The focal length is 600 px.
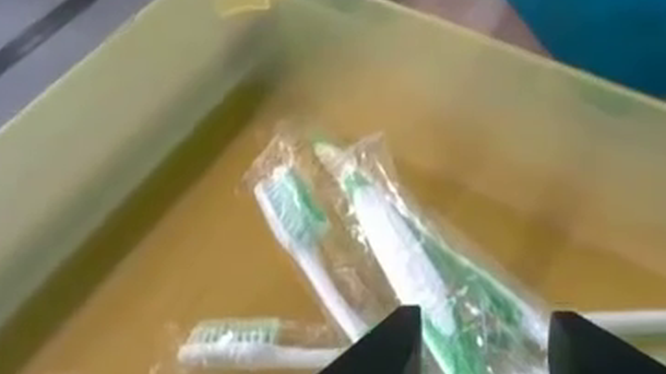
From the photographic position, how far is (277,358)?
18.7 cm

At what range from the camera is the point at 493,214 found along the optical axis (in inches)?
8.65

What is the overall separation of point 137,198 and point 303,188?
0.205 feet

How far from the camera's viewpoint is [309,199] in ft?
0.678

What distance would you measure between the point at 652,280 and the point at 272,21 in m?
0.167

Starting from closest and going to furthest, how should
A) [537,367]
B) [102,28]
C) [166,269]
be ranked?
[537,367] → [166,269] → [102,28]

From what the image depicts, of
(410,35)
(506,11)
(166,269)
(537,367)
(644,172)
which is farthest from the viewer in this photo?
(506,11)

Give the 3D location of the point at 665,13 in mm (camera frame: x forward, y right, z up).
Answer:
(197, 115, 61)

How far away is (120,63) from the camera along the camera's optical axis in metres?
0.207

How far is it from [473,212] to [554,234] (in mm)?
31

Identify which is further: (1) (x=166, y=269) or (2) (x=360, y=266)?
(1) (x=166, y=269)

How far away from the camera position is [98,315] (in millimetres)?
213

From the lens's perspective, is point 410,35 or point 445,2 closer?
point 410,35

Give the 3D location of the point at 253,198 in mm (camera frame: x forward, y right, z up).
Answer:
(235, -29, -5)

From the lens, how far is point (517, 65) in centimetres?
17.9

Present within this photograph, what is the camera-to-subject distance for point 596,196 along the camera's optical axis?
197 mm

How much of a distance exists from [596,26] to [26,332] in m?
0.223

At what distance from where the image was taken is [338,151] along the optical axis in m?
0.232

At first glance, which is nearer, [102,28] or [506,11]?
[506,11]

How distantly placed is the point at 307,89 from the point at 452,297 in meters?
0.115

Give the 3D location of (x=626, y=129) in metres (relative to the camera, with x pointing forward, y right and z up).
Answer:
(0.170, 0.088, 0.018)

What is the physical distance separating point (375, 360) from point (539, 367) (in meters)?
0.093

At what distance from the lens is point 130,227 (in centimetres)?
22.8
